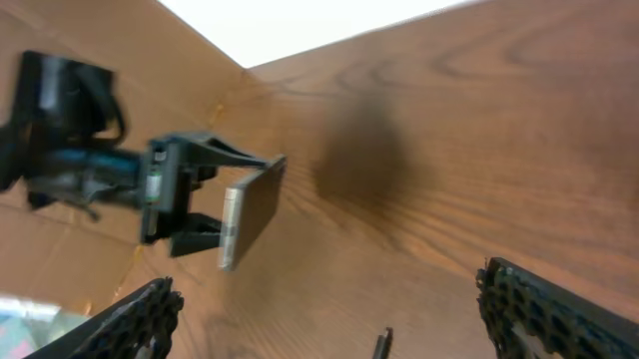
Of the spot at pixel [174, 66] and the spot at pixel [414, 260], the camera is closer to the spot at pixel [414, 260].
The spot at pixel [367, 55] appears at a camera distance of 0.537 metres.
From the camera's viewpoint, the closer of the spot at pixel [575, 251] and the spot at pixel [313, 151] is the spot at pixel [575, 251].
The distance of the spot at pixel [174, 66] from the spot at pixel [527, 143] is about 0.874 metres.
